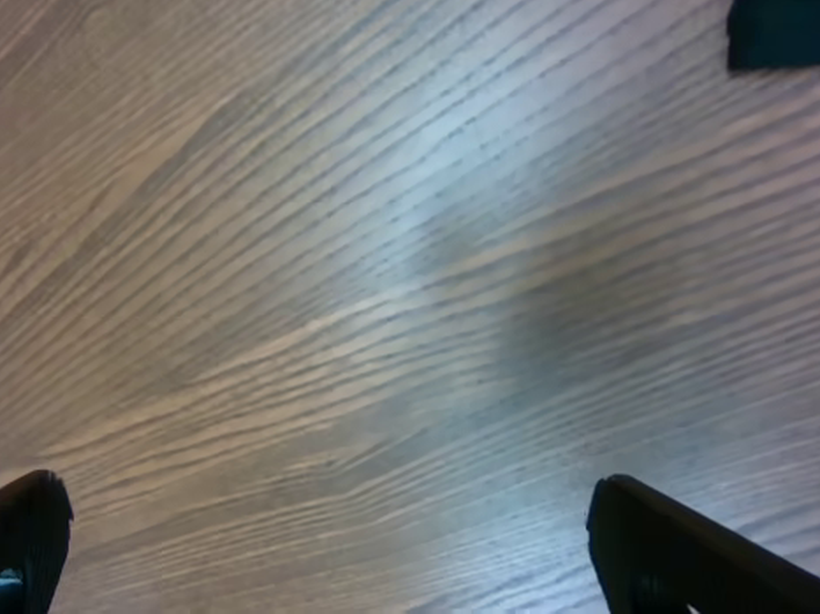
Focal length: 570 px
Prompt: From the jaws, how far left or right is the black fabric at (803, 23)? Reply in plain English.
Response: Roughly 6.9 in right.

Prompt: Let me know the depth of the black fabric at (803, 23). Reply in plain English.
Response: Depth: 8.3 in.

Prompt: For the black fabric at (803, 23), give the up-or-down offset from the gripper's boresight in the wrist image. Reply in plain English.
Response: Go 3.0 in up.

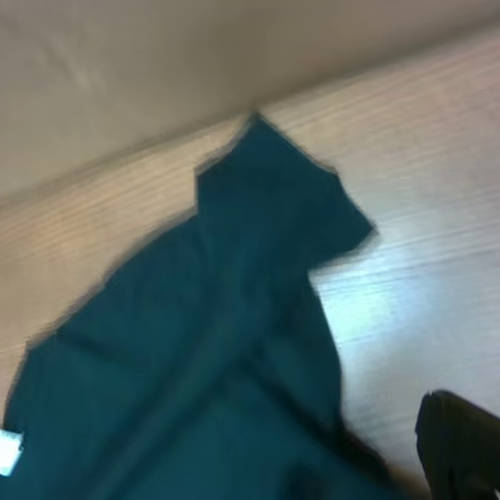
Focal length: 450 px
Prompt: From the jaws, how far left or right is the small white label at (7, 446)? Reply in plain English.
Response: Roughly 7.2 in left.

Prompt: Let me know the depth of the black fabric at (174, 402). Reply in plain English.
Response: Depth: 14.5 in.

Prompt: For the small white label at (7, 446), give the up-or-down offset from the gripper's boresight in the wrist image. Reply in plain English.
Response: Go 10.5 in down.

